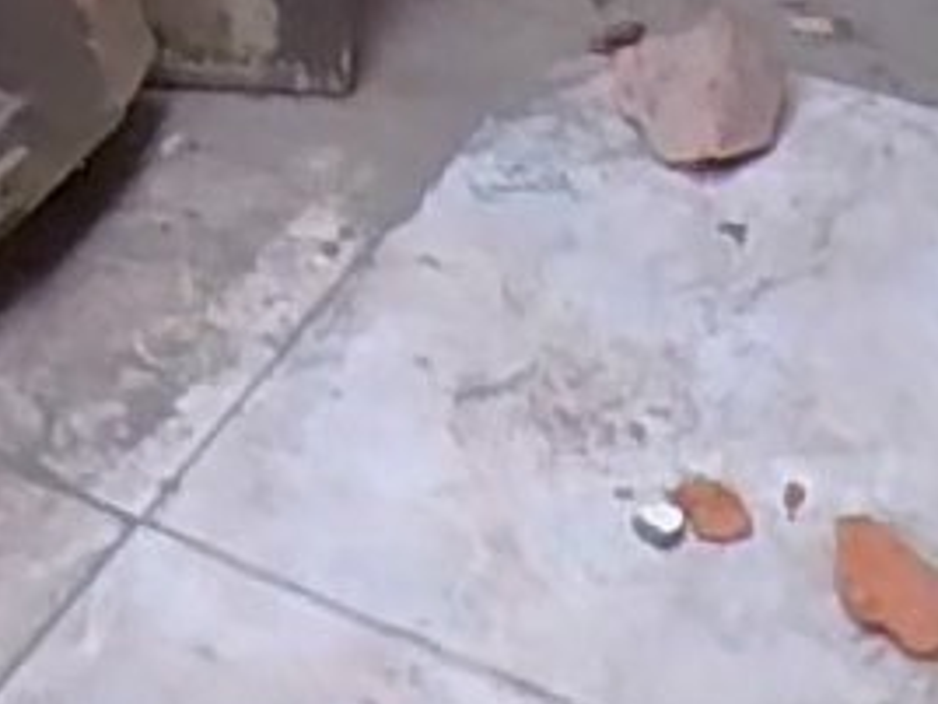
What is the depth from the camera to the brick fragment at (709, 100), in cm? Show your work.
Edge pixels: (611, 89), (788, 89)
Real span parallel to the image plane ≈ 8.4 cm
Span in pixels = 788 - 611 = 177 px
Focal length ≈ 2160 px
Distance from the camera = focal length * real span / span in pixels = 2160 * 8.4 / 177 = 102.5 cm
